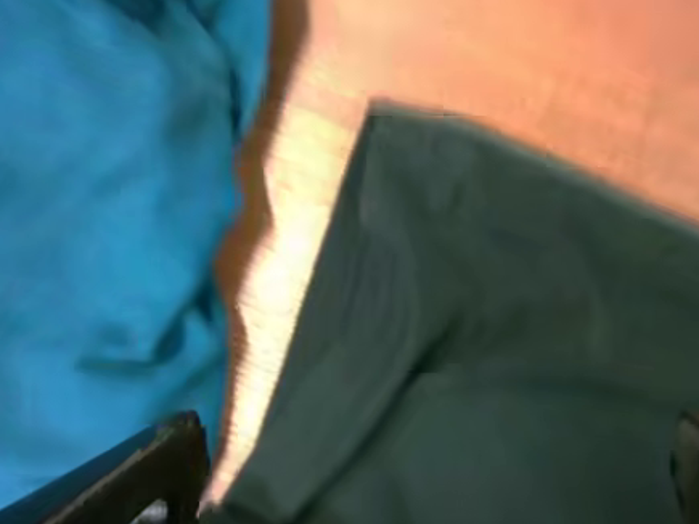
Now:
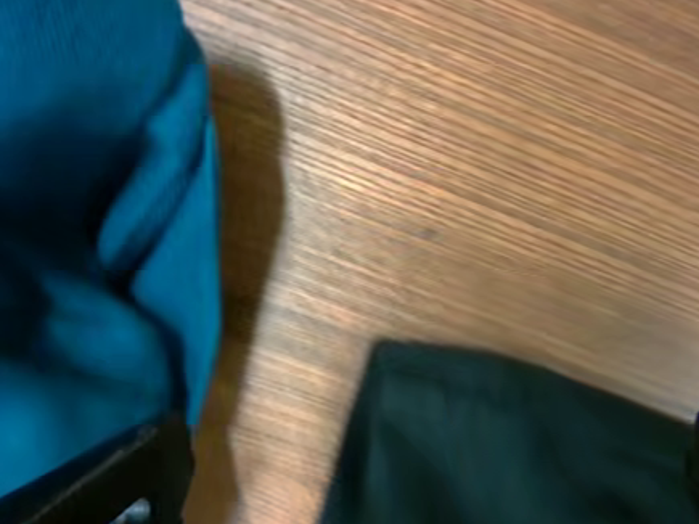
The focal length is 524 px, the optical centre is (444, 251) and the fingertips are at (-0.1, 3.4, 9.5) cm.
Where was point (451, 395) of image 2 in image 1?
[426, 150]
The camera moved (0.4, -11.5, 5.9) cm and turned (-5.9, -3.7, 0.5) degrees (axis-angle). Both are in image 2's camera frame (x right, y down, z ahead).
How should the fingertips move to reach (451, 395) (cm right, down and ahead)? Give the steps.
Match in image 1: (426, 150)
Lens distortion: small
Corrected for the turn = (426, 150) rotated by (5.9, 3.7, -0.5) degrees = (459, 93)
Disparity in y = 93 - 395 = -302 px
Pixels from centre = 93 - 251 = -158 px
Depth = (focal length * move down - pixels from centre * move ahead) / disparity = (524 * (-11.5) - (-158) * 5.9) / (-302) = (-6026 - (-932.2)) / (-302) = -5093.8 / (-302) = 16.9 cm
Right of the camera = (x - centre x) * depth / focal length = (451 - 444) * 16.9 / 524 = 0.2 cm
Down from the camera = (y - centre y) * depth / focal length = (395 - 251) * 16.9 / 524 = 4.6 cm
Offset = (right, down, depth) - fingertips = (0.2, 4.6, 16.9) - (-0.1, 3.4, 9.5) = (0.3, 1.2, 7.4) cm
Between the fingers? no
